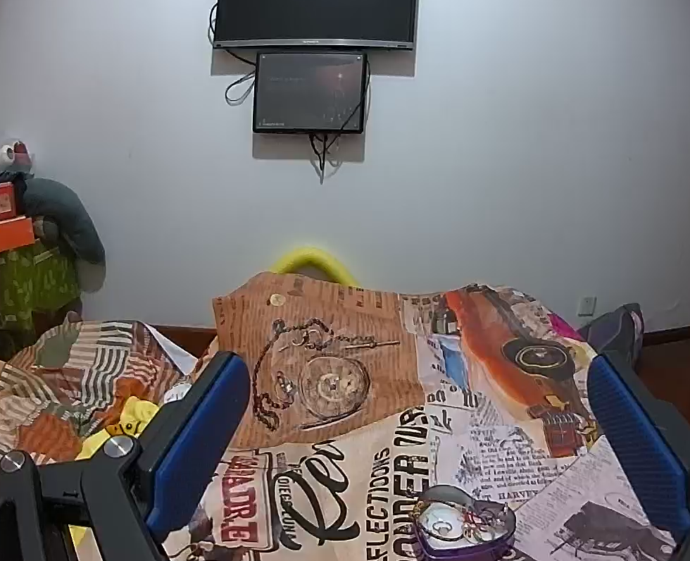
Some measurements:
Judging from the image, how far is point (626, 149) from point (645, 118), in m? Looks like 0.185 m.
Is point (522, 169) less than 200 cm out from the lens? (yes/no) yes
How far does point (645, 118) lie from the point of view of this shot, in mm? Approximately 1462 mm.
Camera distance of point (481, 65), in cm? Maybe 142.4 cm.
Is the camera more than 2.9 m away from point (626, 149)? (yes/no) no
